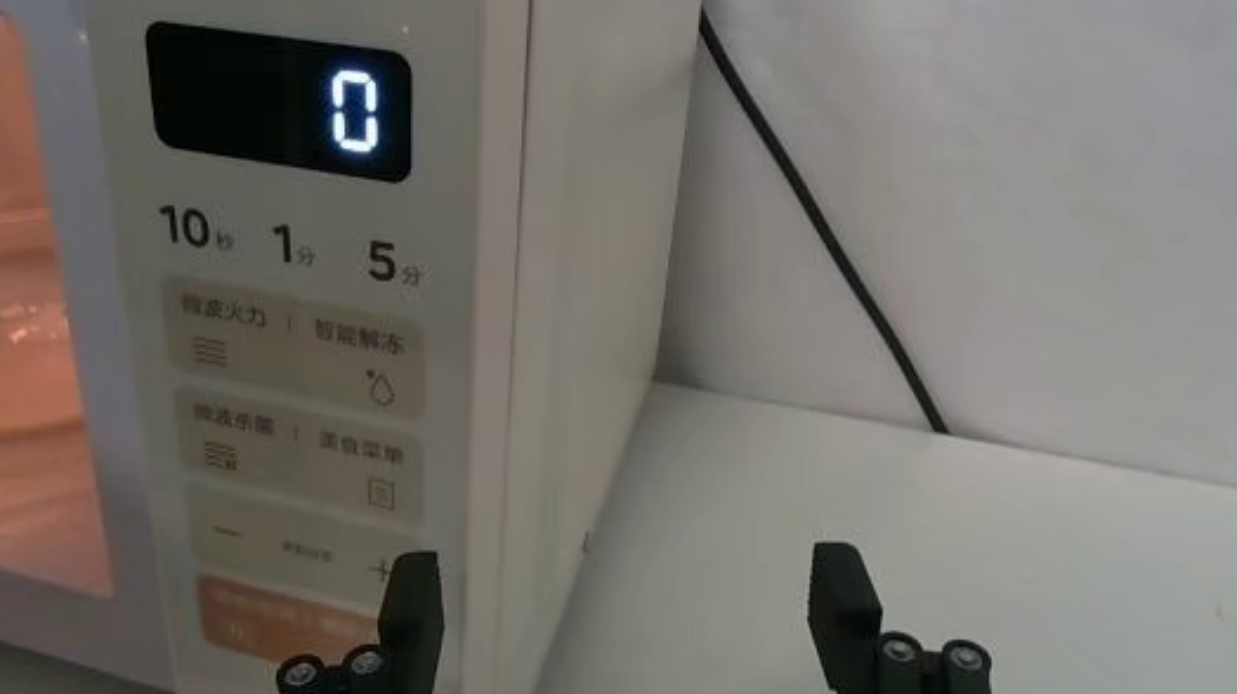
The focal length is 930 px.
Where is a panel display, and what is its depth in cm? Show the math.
Position in the image: (265, 97)
Endpoints: (270, 162), (287, 38)
Apparent size = sqrt((287 - 270)^2 + (162 - 38)^2) = 125 px
Physical size ≈ 2.4 cm
Depth = focal length * physical size / apparent size = 930 * 2.4 / 125 = 17.9 cm
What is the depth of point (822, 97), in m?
0.437
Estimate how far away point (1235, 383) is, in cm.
44.1
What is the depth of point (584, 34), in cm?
20.9
